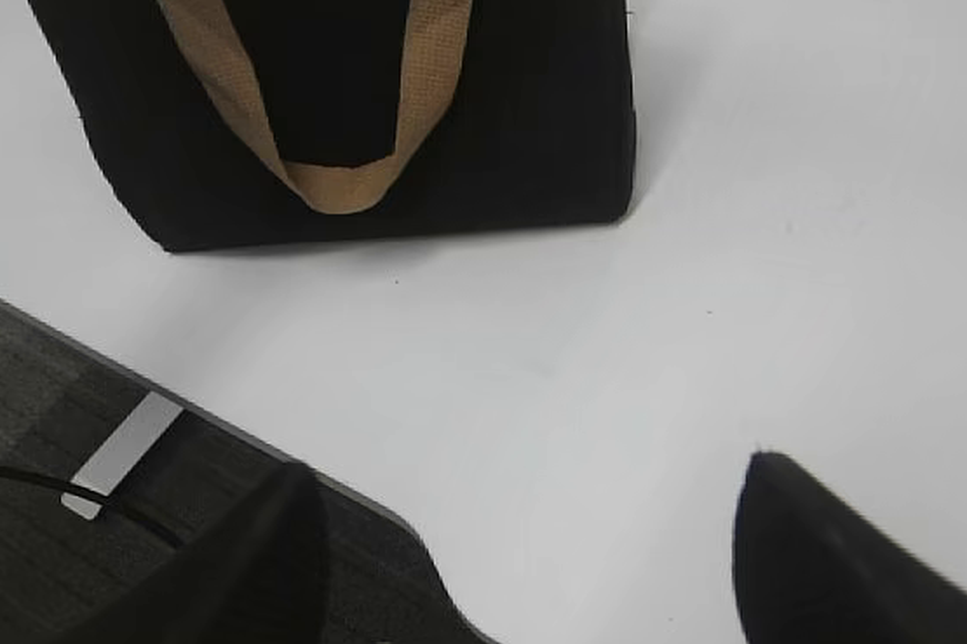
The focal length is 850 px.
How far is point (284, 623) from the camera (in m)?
0.102
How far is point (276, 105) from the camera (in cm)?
35.1
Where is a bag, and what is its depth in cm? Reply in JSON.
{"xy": [504, 120], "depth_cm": 35.8}
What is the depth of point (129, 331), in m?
0.411
